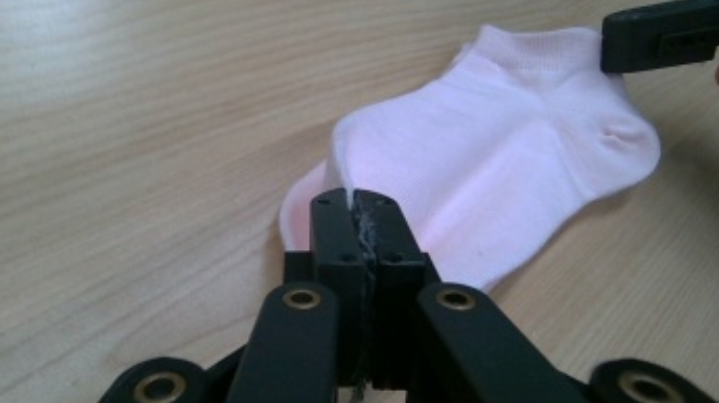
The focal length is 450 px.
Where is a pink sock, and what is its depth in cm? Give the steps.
Location: (519, 138)
Endpoints: (411, 94), (521, 262)
Span in the image = sqrt((521 - 411)^2 + (262 - 94)^2) = 201 px
Real span: about 7.8 cm
Distance from the camera = focal length * real span / span in the image = 450 * 7.8 / 201 = 17.5 cm
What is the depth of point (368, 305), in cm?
8.1
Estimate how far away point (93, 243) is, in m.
0.119
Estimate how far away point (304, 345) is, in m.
0.061
